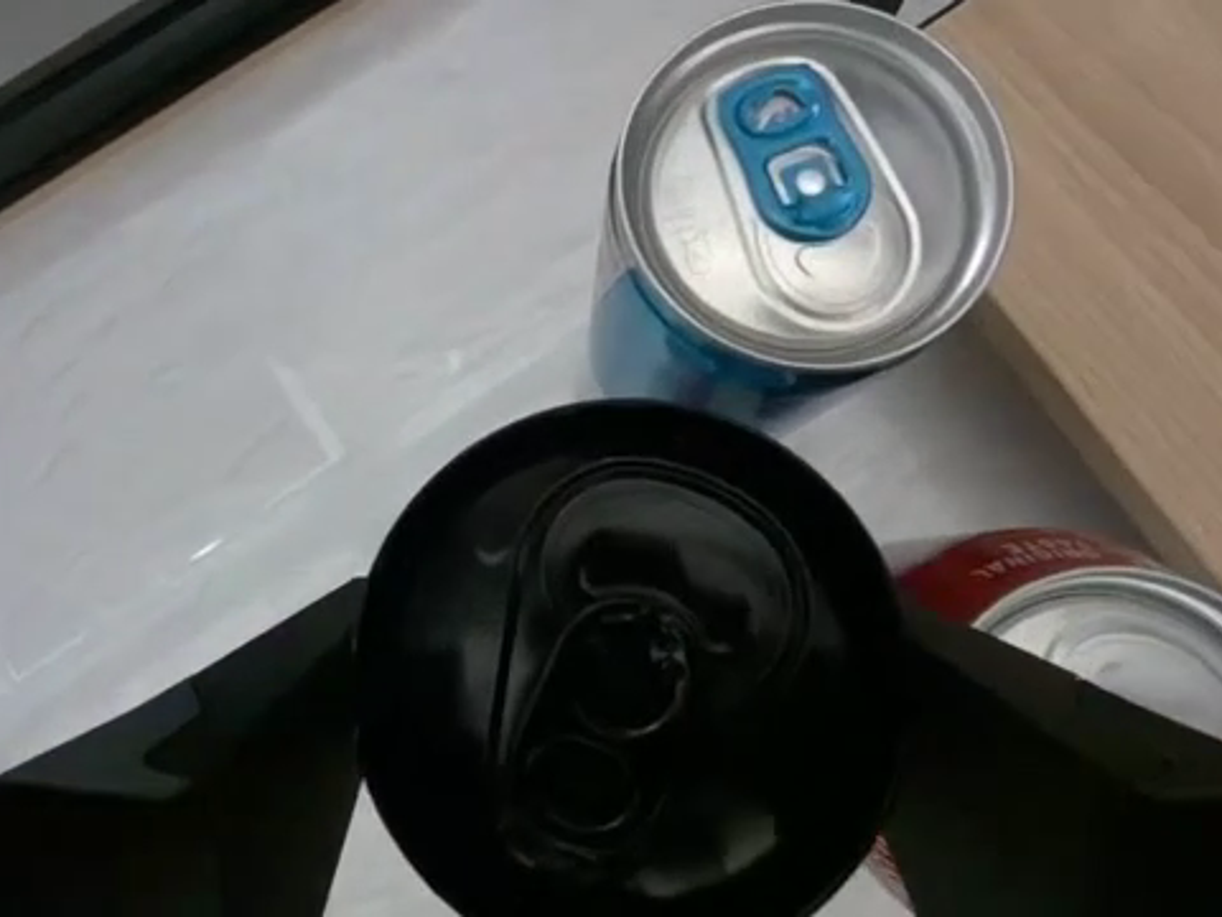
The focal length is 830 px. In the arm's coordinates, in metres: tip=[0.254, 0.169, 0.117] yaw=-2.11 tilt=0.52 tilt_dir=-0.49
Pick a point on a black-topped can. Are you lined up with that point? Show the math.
Black-topped can: pixel (625, 668)
Spot straight below the gripper: (592, 611)
Error right in the image ≈ 0.001 m
Error up in the image ≈ -0.006 m
Image right, in the arm's axes = (cos(yaw), sin(yaw)) = (cos(-2.11), sin(-2.11)) = (-0.513, -0.858)
Image up, in the arm's axes = (-sin(yaw), cos(yaw)) = (0.858, -0.513)
Move = error right × image right + error up × image up = 0.001 × (-0.513, -0.858) + (-0.006) × (0.858, -0.513) = (-0.006, 0.002) m
New position = tip + move = (0.254, 0.169) + (-0.006, 0.002) = (0.248, 0.171) m
Distance to move = √((-0.006)² + 0.002²) = 0.006 m
Lined up (within 0.02 m)? 0.006 < 0.02, so yes
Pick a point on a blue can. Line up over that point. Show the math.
Blue can: pixel (810, 189)
Spot straight below the gripper: (592, 611)
Error right in the image ≈ 0.029 m
Error up in the image ≈ 0.053 m
Image right, in the arm's axes = (cos(yaw), sin(yaw)) = (cos(-2.11), sin(-2.11)) = (-0.513, -0.858)
Image up, in the arm's axes = (-sin(yaw), cos(yaw)) = (0.858, -0.513)
Move = error right × image right + error up × image up = 0.029 × (-0.513, -0.858) + 0.053 × (0.858, -0.513) = (0.031, -0.052) m
New position = tip + move = (0.254, 0.169) + (0.031, -0.052) = (0.285, 0.117) m
Distance to move = √(0.031² + (-0.052)²) = 0.061 m
Already lined up (within 0.02 m)? 0.061 ≥ 0.02, so no
